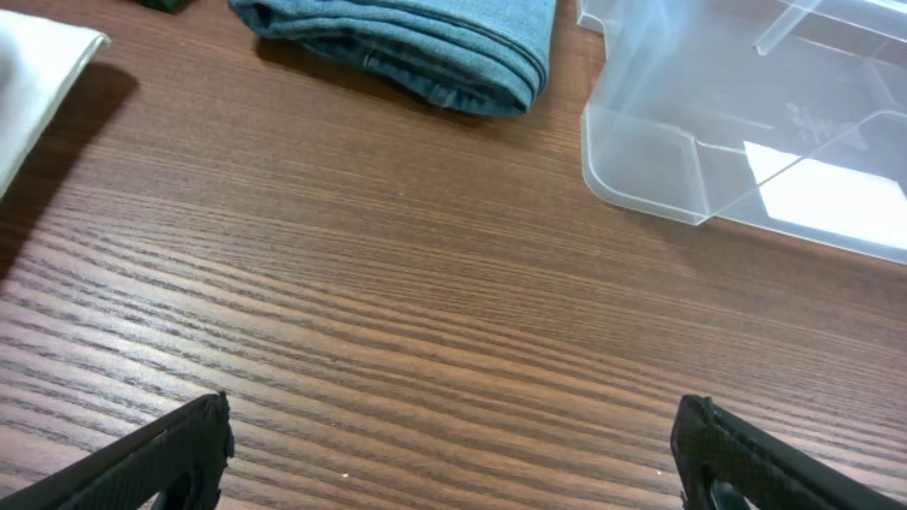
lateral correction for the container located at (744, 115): Right
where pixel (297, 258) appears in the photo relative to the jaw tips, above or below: Above
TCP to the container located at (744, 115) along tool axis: 13.3 cm
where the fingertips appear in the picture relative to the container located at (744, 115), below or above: Below
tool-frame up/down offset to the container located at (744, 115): 4.0 cm up
